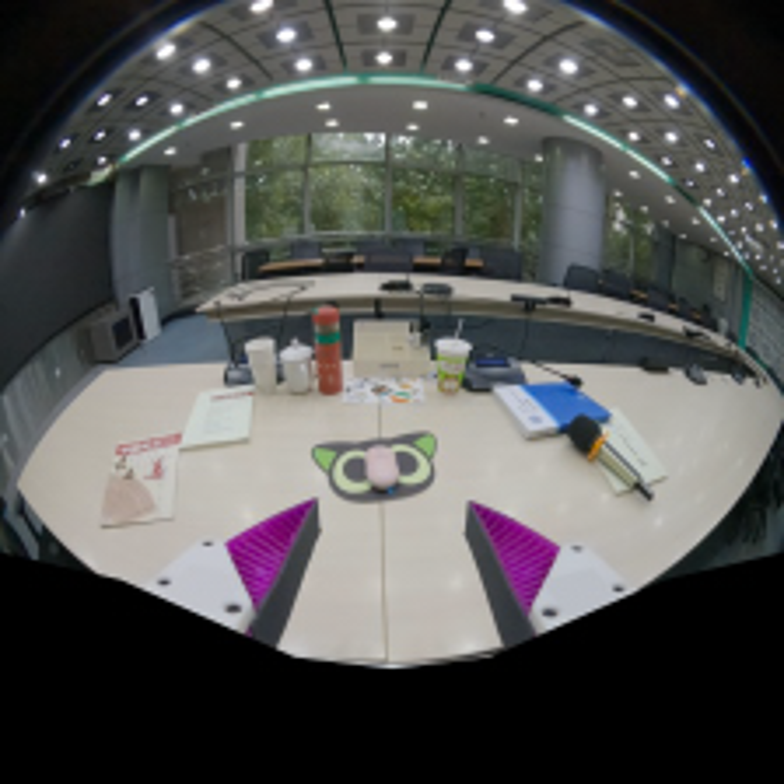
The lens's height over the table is 41.2 centimetres.
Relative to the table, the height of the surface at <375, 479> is 2.6 centimetres.
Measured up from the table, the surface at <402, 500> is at 0.0 centimetres.
